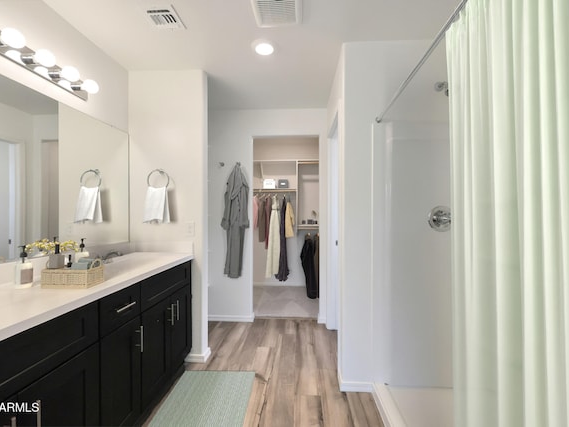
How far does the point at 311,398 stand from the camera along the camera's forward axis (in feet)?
5.96

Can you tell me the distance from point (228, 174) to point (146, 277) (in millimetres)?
1793

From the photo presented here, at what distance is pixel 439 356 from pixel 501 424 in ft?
4.32

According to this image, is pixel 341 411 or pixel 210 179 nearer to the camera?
pixel 341 411

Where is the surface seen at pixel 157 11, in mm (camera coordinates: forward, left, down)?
(1604, 763, -1218)

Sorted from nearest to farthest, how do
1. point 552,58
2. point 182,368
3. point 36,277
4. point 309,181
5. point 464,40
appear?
point 552,58 < point 464,40 < point 36,277 < point 182,368 < point 309,181

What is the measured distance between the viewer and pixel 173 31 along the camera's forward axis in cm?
179

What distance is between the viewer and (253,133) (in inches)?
124

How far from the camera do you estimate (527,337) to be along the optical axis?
58 cm

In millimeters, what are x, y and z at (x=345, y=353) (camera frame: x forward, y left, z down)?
(1910, -444, 1012)

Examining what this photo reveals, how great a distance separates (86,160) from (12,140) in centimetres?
48

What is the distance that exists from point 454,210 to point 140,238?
2.33m

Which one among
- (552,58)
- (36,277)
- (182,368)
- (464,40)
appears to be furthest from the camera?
(182,368)

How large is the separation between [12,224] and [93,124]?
0.90 meters

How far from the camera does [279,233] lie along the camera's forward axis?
4.04m

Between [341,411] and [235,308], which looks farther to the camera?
[235,308]

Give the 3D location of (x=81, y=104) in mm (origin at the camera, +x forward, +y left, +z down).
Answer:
(1884, 1430, -770)

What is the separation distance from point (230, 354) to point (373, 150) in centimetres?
211

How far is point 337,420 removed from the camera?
5.32ft

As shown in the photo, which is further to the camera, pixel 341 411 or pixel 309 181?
pixel 309 181

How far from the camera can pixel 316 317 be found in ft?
10.7

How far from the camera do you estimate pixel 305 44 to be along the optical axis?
1.90 metres

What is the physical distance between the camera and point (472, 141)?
781 mm
